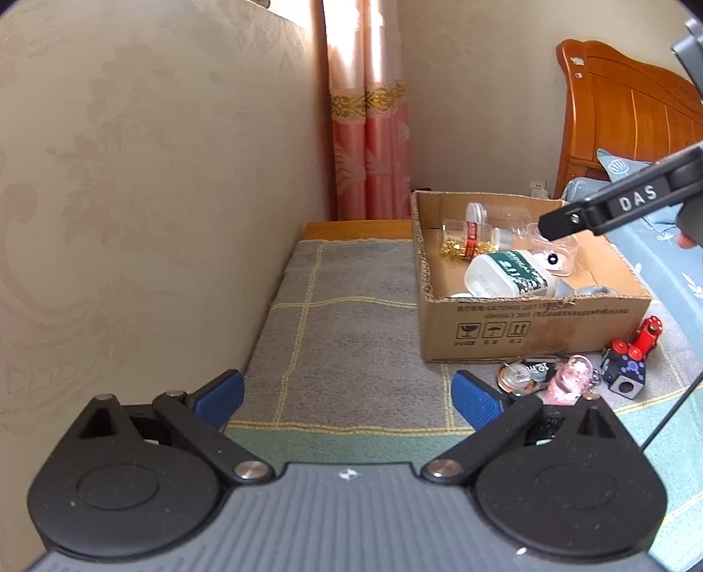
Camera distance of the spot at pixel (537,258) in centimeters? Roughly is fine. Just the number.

36

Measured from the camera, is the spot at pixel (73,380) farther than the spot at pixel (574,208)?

Nope

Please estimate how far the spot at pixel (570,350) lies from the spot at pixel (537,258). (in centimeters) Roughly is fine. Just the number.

13

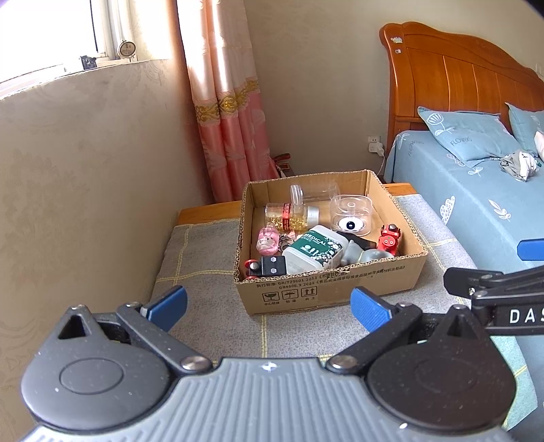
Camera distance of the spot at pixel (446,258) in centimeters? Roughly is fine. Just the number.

37

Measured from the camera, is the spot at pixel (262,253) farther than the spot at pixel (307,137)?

Nope

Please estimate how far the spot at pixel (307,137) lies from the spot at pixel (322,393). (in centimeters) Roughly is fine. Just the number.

147

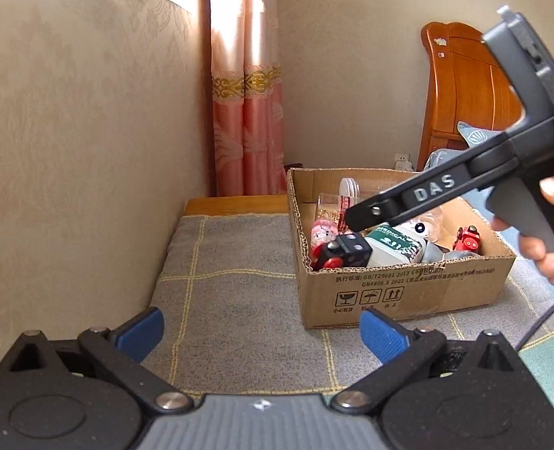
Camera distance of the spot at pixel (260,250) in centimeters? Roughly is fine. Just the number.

40

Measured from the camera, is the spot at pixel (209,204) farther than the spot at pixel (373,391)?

Yep

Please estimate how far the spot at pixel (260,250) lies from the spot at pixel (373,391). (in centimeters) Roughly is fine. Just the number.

34

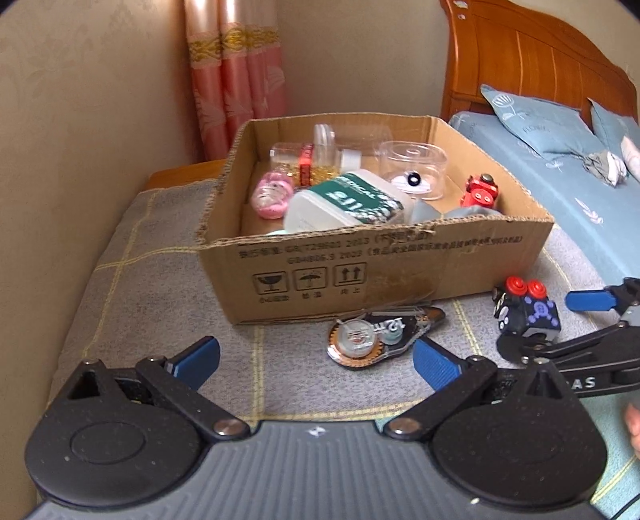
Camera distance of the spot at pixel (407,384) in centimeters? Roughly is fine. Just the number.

18

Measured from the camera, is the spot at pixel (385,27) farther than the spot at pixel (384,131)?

Yep

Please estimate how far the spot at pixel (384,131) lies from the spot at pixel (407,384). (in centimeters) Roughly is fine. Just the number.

30

